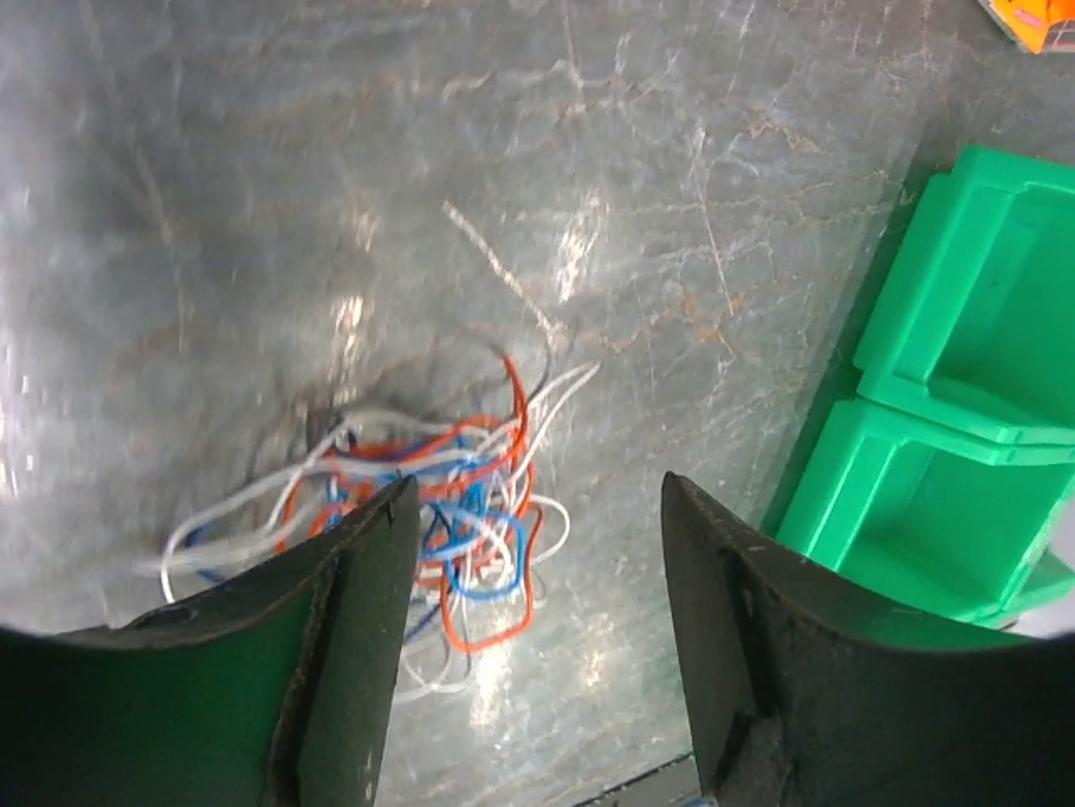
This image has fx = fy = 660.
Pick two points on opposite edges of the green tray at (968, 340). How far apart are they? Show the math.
Physical span ≈ 12.7 cm
Edges: (964, 150), (964, 431)
Span in pixels = 431 - 150 = 281 px
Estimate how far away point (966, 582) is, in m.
0.43
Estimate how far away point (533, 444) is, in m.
0.26
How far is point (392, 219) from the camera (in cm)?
19.1
